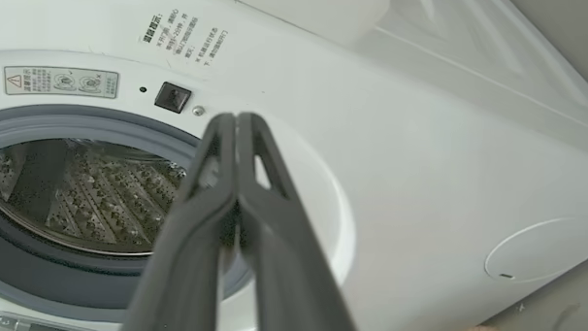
Query: Looking at this photo, what's the depth of the surface at (435,276)?
Result: 52.8 cm.
Query: Find the difference in distance from the camera, the surface at (436,221) versus the surface at (212,6).
Result: 18.4 cm.
Query: the surface at (14,101) further than 70 cm from cam
Result: No.
Query: What's the z-distance of the surface at (310,26) from the camera?
Result: 30.6 cm.
Query: What's farther from the viewpoint: the surface at (471,139) or the surface at (559,8)?
Result: The surface at (559,8).
Query: How far is the surface at (436,221) located from the surface at (471,139)?
Result: 10.1 cm.
